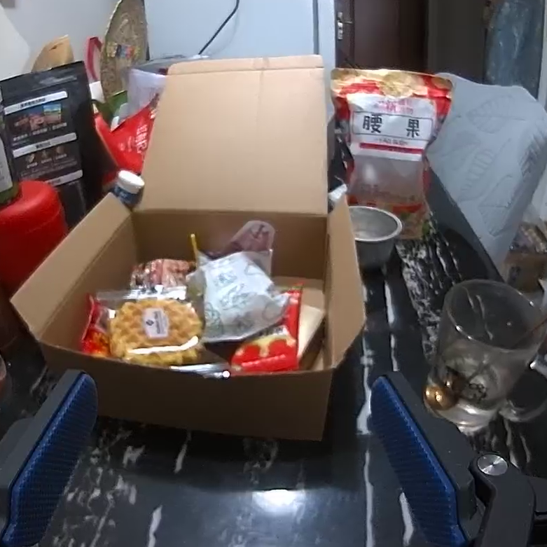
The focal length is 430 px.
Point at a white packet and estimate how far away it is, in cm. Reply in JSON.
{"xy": [237, 294], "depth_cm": 36.7}
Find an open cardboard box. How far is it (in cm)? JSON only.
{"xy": [216, 413], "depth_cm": 32.0}
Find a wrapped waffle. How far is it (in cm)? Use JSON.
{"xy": [156, 329], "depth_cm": 36.4}
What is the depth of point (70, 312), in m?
0.373
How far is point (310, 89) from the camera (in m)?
0.537
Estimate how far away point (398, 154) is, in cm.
53.7
